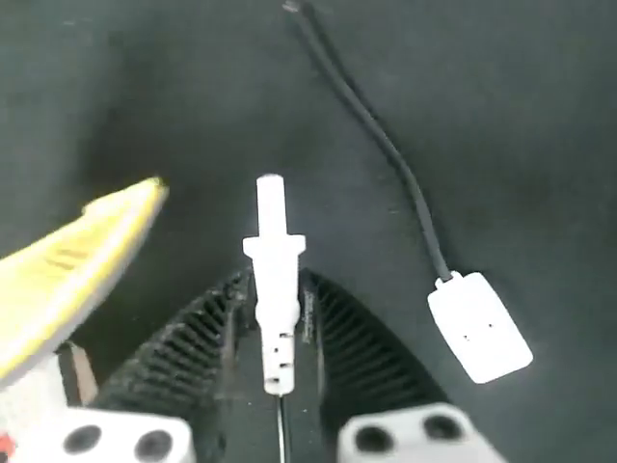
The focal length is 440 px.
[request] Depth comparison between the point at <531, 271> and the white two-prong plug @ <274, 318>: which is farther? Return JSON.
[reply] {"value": "point at <531, 271>"}
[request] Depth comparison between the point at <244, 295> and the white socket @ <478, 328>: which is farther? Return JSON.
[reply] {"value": "white socket @ <478, 328>"}
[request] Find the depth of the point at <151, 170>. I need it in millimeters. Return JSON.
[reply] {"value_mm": 188}
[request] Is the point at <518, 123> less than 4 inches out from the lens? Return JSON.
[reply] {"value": false}
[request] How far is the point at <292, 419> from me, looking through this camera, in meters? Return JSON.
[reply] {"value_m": 0.248}
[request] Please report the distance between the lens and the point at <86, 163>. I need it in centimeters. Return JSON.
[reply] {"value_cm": 18.7}
